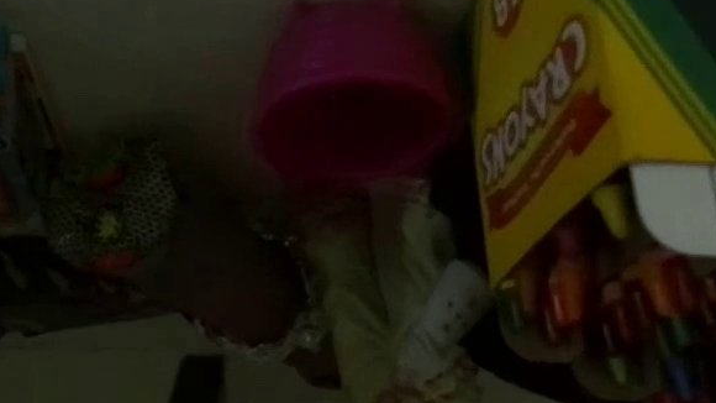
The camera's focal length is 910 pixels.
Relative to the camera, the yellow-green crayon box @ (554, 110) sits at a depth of 20 centimeters.
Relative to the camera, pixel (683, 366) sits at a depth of 20 centimeters.
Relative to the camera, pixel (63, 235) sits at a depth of 29 centimeters.
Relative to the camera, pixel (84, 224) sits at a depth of 29 centimeters.
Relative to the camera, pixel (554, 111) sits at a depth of 20 centimeters.
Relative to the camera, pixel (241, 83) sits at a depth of 29 centimeters.
